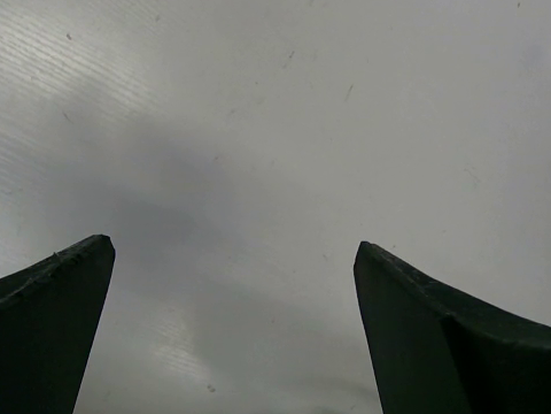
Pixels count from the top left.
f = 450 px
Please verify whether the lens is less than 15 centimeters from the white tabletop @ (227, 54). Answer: No
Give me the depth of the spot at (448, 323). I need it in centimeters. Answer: 8.3 centimeters
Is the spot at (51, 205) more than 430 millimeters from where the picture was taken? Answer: No
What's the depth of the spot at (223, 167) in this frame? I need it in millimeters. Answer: 372 millimeters
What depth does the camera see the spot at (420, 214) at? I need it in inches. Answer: 18.2 inches
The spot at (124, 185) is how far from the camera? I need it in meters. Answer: 0.344 meters
